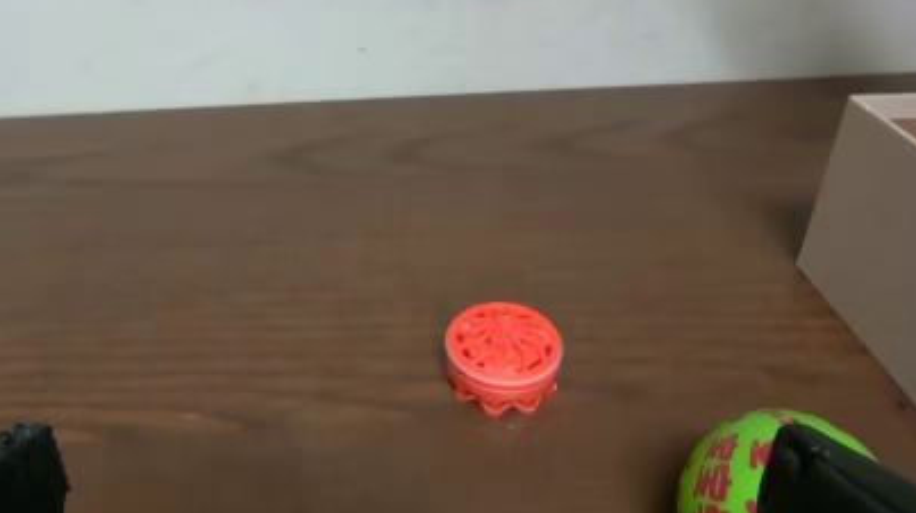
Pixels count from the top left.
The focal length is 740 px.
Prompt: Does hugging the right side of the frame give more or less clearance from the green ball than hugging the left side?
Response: less

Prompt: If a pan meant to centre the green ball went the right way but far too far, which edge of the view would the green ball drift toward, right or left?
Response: left

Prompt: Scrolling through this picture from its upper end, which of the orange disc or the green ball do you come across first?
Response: the orange disc

